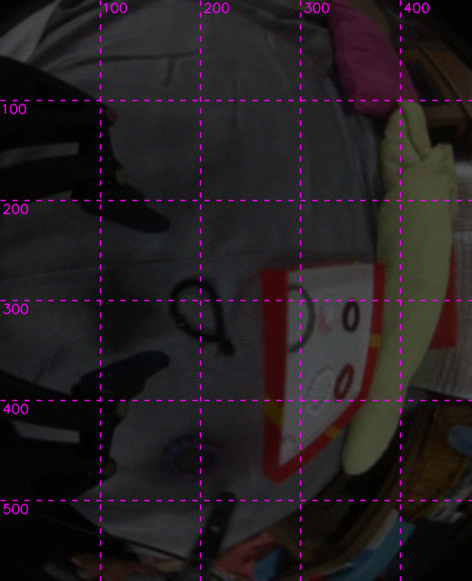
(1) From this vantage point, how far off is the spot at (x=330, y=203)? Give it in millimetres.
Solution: 258 mm
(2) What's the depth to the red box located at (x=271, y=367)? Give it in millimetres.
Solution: 189 mm
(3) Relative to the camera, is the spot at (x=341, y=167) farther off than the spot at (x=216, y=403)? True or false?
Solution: True
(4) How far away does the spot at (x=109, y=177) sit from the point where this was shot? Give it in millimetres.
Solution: 67 mm
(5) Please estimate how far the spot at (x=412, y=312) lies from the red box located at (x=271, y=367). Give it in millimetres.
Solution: 308 mm
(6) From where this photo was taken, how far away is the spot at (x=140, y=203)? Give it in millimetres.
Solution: 88 mm
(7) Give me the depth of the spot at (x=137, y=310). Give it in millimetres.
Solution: 137 mm
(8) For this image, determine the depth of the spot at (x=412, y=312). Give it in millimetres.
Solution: 285 mm
